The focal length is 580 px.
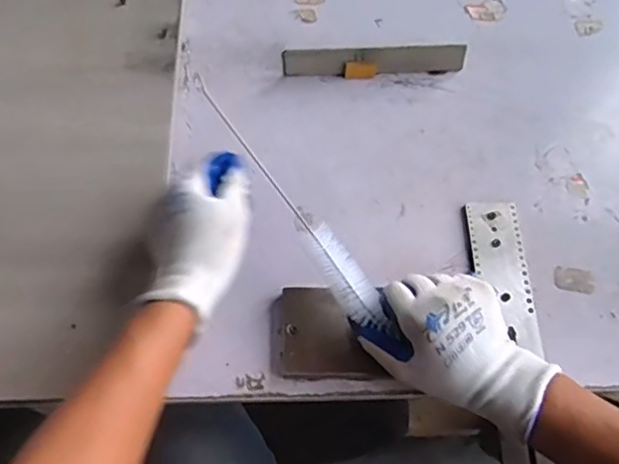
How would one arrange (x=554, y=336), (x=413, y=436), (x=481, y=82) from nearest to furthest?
(x=554, y=336), (x=481, y=82), (x=413, y=436)

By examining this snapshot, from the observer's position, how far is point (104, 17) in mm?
677

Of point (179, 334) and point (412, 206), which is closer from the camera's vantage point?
point (179, 334)

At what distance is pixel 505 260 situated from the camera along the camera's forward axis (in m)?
0.552

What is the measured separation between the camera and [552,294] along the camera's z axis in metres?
0.538

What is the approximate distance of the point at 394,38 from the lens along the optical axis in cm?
69.8

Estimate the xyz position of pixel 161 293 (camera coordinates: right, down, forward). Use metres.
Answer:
(-0.106, 0.044, 0.416)

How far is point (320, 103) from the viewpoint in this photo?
641 millimetres

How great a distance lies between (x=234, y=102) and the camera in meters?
0.642

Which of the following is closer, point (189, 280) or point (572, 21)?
point (189, 280)

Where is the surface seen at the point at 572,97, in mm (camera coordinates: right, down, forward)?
(289, -148, 644)

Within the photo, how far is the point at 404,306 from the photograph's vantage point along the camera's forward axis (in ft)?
1.481

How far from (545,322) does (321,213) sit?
231 mm

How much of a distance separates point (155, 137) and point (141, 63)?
0.367ft

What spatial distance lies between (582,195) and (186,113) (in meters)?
0.421

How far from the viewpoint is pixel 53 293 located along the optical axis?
0.522 meters

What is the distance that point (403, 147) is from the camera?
619 millimetres

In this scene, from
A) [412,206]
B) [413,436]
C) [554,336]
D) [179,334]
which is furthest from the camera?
[413,436]

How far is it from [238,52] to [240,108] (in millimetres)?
84

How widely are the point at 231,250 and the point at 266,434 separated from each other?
0.708m

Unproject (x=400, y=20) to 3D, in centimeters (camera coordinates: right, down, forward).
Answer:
(11.0, -25.6, 70.6)

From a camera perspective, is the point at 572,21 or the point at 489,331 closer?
the point at 489,331

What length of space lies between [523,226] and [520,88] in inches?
7.13
